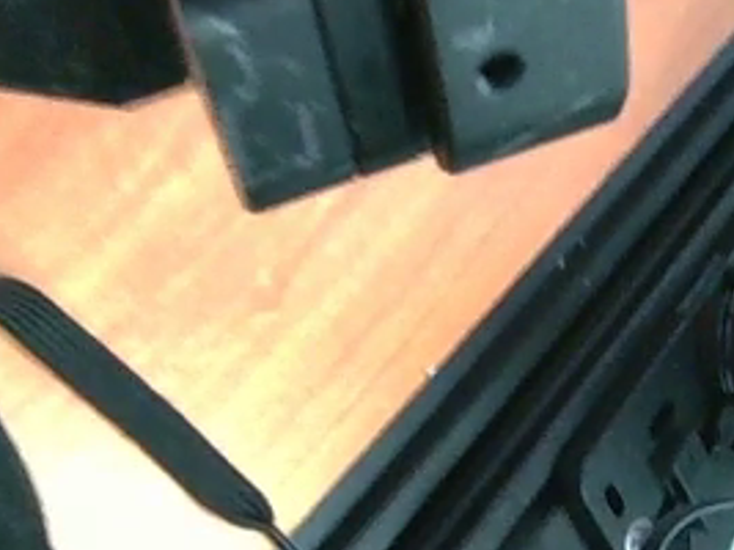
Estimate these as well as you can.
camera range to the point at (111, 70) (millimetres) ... 92
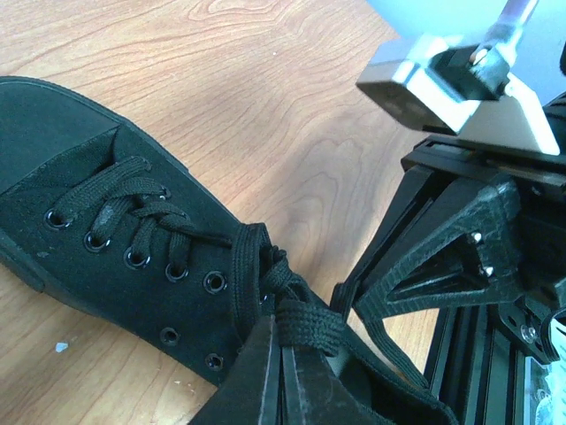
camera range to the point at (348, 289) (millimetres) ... 169
